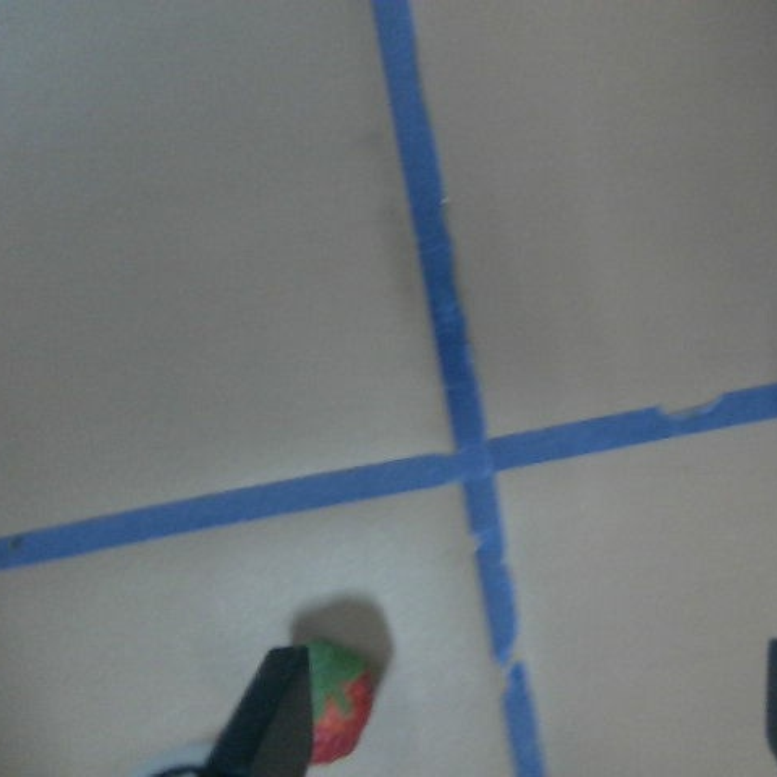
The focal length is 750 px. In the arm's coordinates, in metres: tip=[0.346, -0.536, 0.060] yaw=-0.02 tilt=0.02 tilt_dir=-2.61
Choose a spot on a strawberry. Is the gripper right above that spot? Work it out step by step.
Strawberry: pixel (343, 713)
Where the gripper would land: (523, 565)
Gap right in the image ≈ -0.049 m
Gap up in the image ≈ -0.032 m
Image right, in the arm's axes = (cos(yaw), sin(yaw)) = (cos(-0.02), sin(-0.02)) = (1.000, -0.020)
Image up, in the arm's axes = (-sin(yaw), cos(yaw)) = (0.020, 1.000)
Move = gap right × image right + gap up × image up = -0.049 × (1.000, -0.020) + (-0.032) × (0.020, 1.000) = (-0.050, -0.031) m
New position = tip + move = (0.346, -0.536) + (-0.050, -0.031) = (0.296, -0.567) m
Length of the move = √((-0.050)² + (-0.031)²) = 0.059 m
Lined up (within 0.02 m)? 0.059 ≥ 0.02, so no
